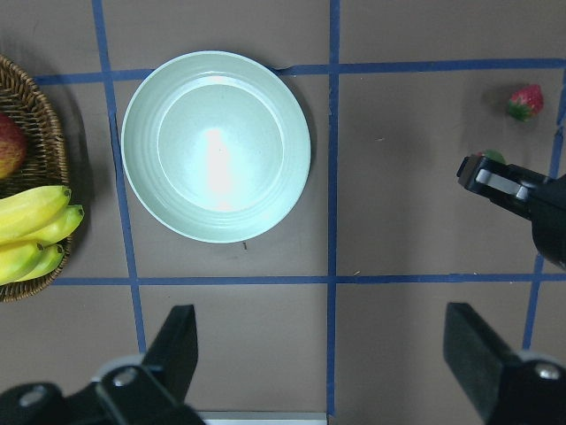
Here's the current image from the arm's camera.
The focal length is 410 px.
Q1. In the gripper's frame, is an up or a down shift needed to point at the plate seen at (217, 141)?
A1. You'd move up.

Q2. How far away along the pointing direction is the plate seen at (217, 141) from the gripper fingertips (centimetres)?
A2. 29.8 cm forward.

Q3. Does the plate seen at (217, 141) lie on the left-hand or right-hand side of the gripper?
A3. It's left for the plate seen at (217, 141).

